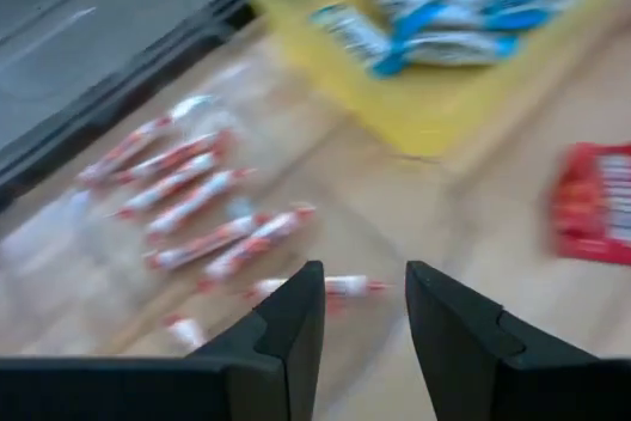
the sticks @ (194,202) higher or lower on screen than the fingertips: higher
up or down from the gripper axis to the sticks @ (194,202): down
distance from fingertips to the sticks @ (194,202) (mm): 188
